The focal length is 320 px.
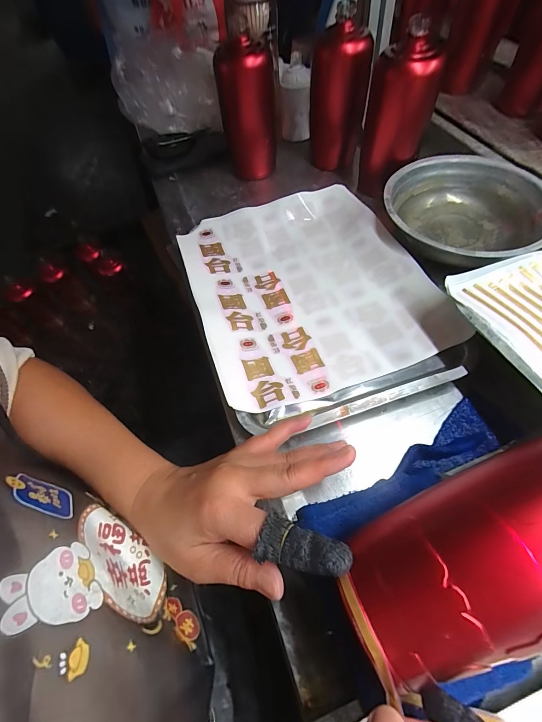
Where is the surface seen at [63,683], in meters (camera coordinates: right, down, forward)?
(-0.095, 0.148, 0.146)

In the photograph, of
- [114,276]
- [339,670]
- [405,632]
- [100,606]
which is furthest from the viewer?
[114,276]

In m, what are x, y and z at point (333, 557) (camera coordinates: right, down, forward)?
(0.036, 0.111, 0.181)

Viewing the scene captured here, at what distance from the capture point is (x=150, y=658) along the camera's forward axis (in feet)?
0.60

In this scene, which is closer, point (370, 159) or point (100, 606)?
point (100, 606)

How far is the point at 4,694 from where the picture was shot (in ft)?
0.42

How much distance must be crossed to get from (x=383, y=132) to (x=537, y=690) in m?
0.58

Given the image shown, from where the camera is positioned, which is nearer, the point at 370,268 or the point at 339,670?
the point at 339,670

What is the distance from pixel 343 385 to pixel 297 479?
13.8 cm

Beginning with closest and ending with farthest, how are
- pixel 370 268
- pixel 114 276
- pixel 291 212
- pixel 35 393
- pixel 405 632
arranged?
pixel 405 632
pixel 35 393
pixel 370 268
pixel 291 212
pixel 114 276

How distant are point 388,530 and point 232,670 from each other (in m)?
0.17

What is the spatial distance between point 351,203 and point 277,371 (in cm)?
28.2

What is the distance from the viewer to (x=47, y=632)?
0.503ft

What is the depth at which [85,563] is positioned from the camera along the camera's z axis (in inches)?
7.48

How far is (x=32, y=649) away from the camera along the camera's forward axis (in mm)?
145

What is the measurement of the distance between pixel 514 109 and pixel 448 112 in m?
0.11

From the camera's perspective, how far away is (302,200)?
0.47 metres

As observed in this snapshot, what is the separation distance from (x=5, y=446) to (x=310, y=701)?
11.05 inches

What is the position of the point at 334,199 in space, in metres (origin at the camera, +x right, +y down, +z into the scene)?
(0.095, -0.240, 0.473)

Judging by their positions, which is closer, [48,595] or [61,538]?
[48,595]

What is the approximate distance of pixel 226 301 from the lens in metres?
0.39

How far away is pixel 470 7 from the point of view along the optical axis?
49.4 cm

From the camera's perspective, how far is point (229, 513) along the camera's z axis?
20.6cm
